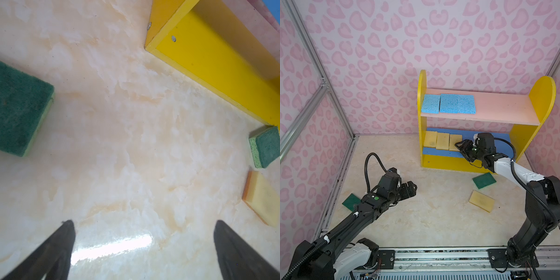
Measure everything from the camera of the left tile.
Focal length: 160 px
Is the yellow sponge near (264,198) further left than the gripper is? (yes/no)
no
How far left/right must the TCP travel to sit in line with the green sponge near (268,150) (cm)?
Around 30.1 centimetres right.
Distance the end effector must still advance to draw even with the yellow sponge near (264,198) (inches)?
7.3 inches more.
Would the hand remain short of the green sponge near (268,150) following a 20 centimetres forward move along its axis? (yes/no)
yes
